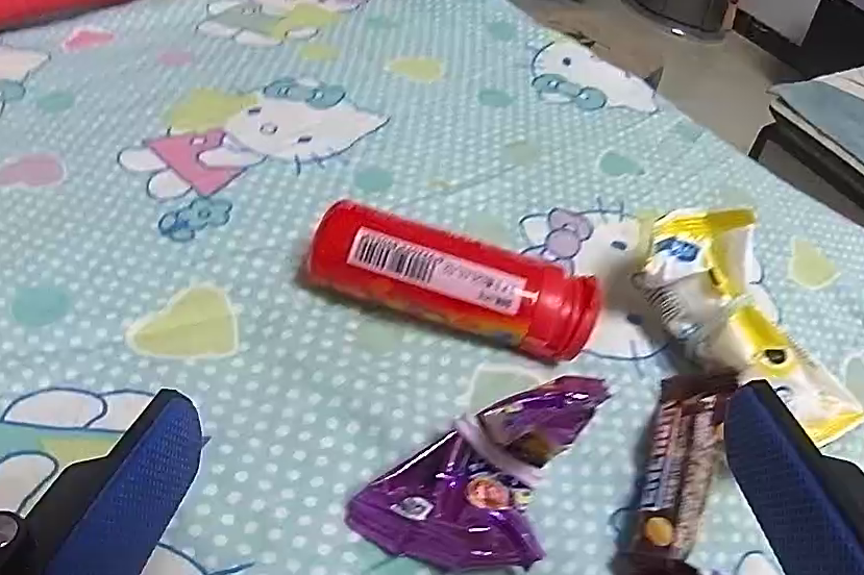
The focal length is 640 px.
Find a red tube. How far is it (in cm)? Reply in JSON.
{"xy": [365, 253], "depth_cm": 20.4}
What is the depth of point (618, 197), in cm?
30.0
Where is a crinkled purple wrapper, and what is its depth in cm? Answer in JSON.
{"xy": [423, 513], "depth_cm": 15.1}
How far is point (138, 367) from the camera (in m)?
0.18
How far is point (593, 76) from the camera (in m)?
0.39
